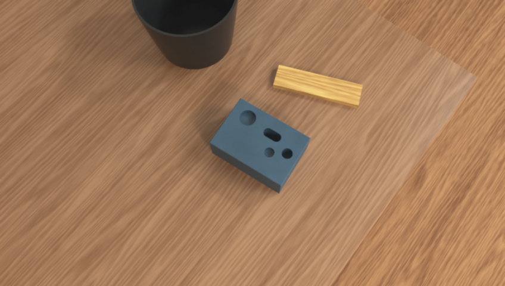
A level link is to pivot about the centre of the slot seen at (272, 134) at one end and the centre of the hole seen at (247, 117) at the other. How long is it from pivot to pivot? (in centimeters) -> 3.7 cm
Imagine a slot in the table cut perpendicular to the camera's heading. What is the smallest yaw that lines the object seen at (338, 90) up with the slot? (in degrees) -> 16°
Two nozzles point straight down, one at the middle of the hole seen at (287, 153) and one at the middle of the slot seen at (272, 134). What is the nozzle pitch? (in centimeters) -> 2.9 cm
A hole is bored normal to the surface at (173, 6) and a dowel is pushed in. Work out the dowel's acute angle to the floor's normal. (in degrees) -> 81°
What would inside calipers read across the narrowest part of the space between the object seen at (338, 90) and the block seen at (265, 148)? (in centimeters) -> 5.2 cm
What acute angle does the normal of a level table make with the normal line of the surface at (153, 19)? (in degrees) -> 82°
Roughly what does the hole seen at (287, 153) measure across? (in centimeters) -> 1.3 cm
